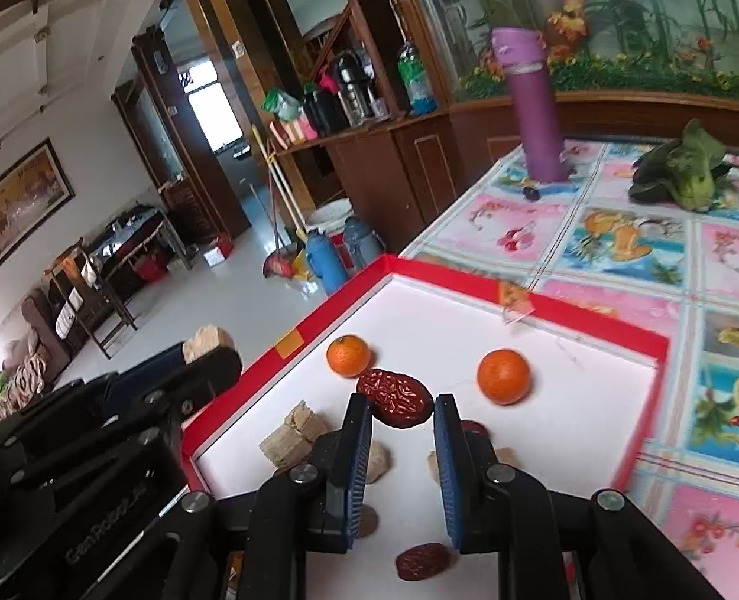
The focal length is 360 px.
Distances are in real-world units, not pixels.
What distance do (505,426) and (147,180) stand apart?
199.18 inches

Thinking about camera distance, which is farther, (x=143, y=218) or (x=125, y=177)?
(x=125, y=177)

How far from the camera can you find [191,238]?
387.2 cm

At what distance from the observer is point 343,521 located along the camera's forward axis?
6.7 cm

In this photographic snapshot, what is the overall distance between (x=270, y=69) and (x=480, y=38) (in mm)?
1195

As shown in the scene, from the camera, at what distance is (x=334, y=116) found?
1.555 metres

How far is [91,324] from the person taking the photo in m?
2.959

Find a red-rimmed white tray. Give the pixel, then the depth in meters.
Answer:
[584, 318], 0.214 meters

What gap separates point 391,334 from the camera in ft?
0.969

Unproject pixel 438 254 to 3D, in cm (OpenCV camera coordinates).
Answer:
(7.2, -4.8, 37.6)

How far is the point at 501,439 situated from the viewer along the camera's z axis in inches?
7.53

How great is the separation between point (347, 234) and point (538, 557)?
1661mm

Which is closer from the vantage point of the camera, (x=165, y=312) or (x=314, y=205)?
(x=314, y=205)

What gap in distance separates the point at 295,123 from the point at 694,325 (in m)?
1.871

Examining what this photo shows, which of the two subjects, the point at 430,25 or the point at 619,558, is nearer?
the point at 619,558

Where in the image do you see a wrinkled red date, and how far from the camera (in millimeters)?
[395, 398], 122 millimeters

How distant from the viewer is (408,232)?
1.668 m

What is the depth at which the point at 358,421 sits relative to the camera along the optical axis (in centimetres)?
10.2

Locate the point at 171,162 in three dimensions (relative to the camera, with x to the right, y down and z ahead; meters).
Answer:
(-2.377, -1.633, 3.653)
